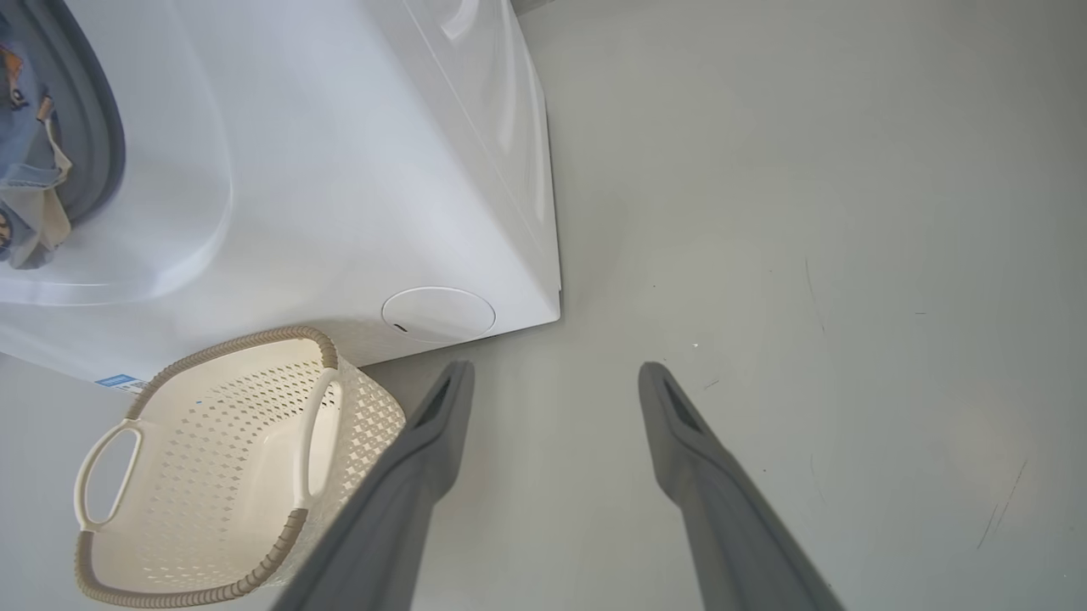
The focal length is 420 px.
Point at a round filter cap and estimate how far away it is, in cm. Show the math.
Location: (437, 313)
Endpoints: (384, 302), (492, 326)
Size in pixels = √((492 - 384)² + (326 - 302)²) = 111 px
Actual size ≈ 11.0 cm
Depth = focal length × actual size / size in pixels = 420 × 11.0 / 111 = 41.6 cm
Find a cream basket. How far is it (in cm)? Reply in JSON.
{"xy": [237, 344], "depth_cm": 41.2}
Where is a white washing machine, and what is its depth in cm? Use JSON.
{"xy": [339, 170], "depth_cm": 25.3}
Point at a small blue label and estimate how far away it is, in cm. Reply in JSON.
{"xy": [115, 380], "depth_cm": 47.3}
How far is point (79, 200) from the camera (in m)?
0.277
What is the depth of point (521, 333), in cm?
46.2
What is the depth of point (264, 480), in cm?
49.2
